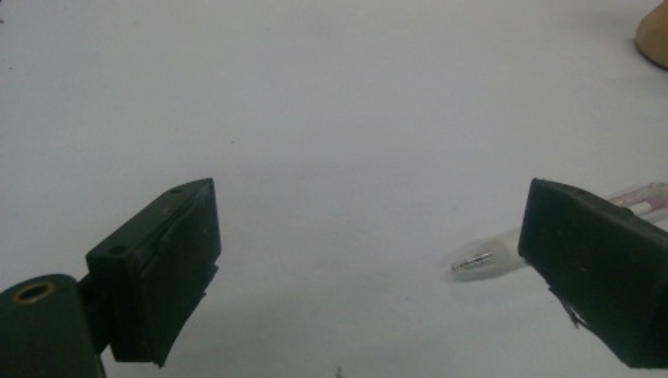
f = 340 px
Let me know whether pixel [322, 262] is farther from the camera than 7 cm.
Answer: Yes.
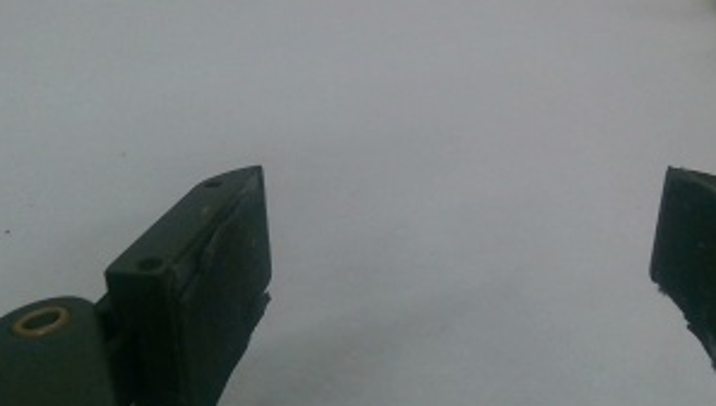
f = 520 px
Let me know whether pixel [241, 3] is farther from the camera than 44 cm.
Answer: No.
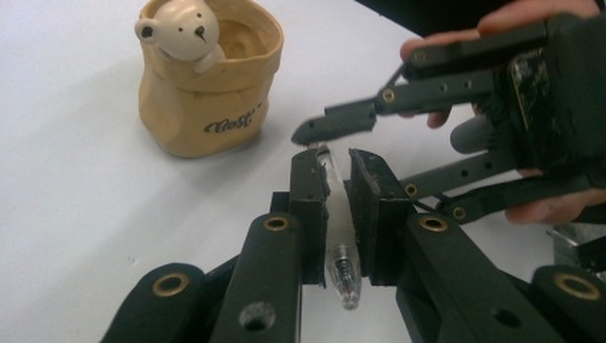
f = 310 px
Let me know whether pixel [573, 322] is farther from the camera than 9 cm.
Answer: No.
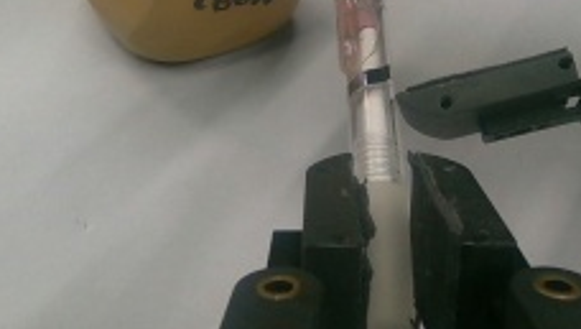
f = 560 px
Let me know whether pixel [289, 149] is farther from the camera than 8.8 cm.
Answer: Yes.
